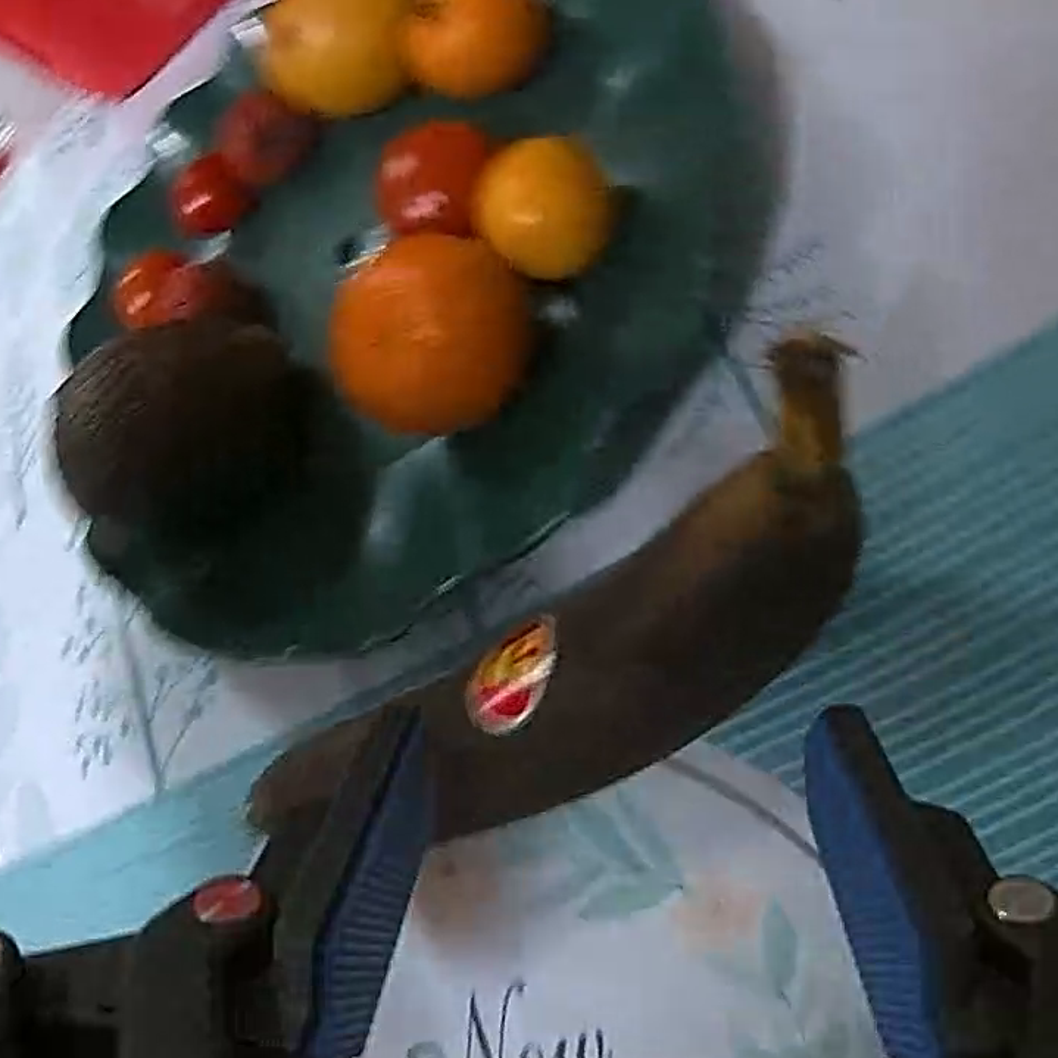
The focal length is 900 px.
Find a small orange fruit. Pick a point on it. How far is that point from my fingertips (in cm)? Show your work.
Where the fingertips would meet: at (628, 738), depth ≈ 12.9 cm
Small orange fruit: at (433, 325), depth ≈ 18.3 cm
Forward = object depth - fingertip depth = 18.3 - 12.9 = 5.4 cm
Right of the fingertips ≈ -4.0 cm
Down from the fingertips ≈ -7.1 cm
Distance = sqrt(forward^2 + right^2 + down^2) = sqrt(5.4^2 + (-4.0)^2 + (-7.1)^2) = 9.8 cm
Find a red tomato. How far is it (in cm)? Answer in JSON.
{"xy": [433, 167], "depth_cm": 20.5}
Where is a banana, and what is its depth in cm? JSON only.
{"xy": [670, 637], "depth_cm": 14.8}
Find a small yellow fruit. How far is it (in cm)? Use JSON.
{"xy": [334, 59], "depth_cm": 22.8}
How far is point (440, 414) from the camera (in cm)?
19.1
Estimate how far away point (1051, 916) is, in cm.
7.1
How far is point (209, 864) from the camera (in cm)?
22.3
